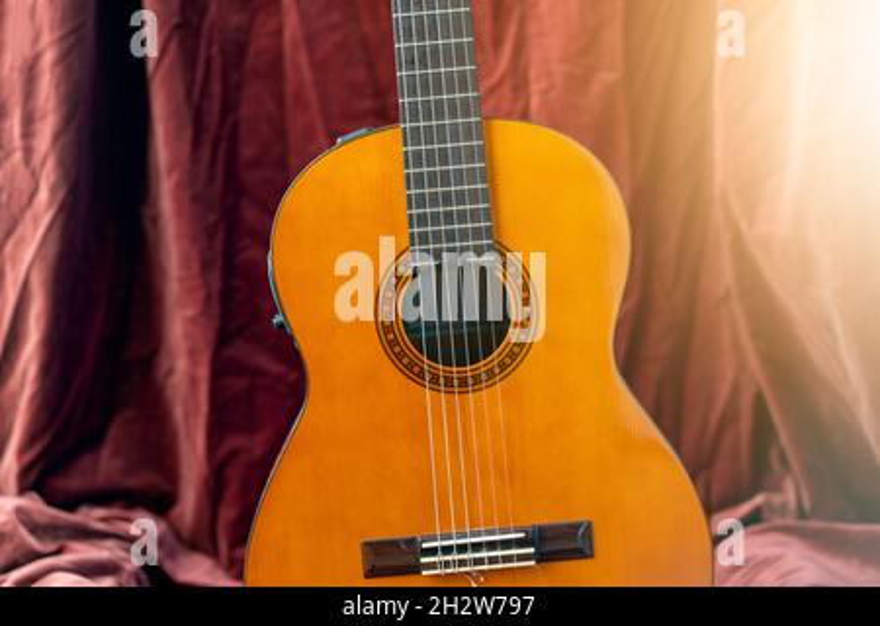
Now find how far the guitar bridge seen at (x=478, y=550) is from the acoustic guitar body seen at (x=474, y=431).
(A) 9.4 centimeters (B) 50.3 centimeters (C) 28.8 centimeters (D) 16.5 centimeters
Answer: A
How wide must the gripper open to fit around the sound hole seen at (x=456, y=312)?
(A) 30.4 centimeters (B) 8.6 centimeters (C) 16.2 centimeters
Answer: B
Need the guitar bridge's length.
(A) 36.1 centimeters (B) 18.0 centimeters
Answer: B
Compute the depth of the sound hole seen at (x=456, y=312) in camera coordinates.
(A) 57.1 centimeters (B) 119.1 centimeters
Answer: B
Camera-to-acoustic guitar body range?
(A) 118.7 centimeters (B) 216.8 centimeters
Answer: A
